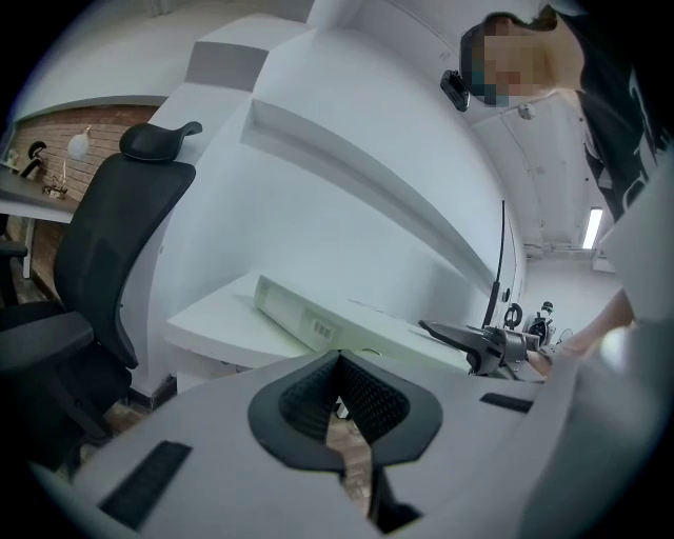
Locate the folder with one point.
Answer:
[312,321]

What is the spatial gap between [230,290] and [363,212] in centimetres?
76.3

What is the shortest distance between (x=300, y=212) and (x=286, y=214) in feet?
0.219

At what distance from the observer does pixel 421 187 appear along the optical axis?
0.828 metres

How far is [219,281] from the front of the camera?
606mm

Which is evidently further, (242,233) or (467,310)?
(467,310)

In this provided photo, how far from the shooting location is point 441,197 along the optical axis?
912mm

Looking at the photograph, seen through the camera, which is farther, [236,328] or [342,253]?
[342,253]

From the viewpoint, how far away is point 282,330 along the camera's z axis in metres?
0.224

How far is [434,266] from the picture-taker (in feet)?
3.717

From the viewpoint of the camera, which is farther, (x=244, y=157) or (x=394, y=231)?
(x=394, y=231)

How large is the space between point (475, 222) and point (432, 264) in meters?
0.643

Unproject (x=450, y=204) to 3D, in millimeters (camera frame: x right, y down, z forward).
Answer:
(811, -463, 957)

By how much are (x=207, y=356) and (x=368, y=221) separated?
2.908 feet

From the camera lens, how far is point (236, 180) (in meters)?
0.603

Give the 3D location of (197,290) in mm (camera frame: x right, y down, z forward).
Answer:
(-618, 94, 565)

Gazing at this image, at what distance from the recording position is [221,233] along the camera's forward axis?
0.599 metres

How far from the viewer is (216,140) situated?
0.415 metres
